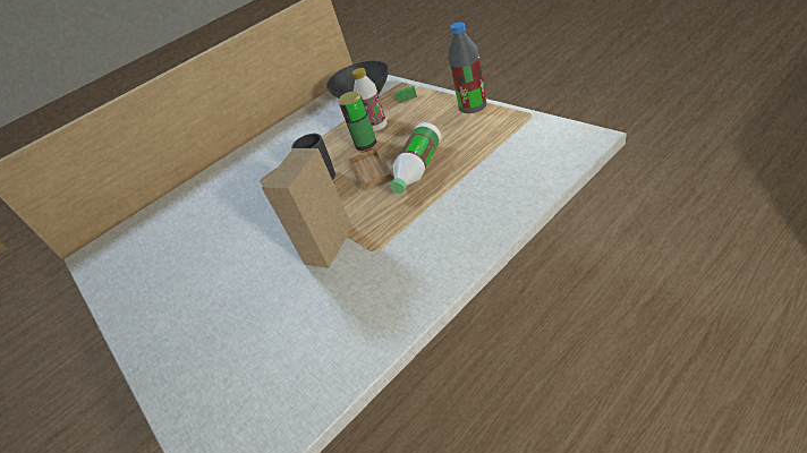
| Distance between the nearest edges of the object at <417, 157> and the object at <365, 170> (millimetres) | 22 |
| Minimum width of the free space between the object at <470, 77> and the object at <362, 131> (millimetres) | 212 |
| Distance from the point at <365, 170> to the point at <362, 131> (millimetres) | 94 |
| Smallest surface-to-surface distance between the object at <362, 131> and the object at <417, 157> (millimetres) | 107 |
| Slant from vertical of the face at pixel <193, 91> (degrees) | 0 |
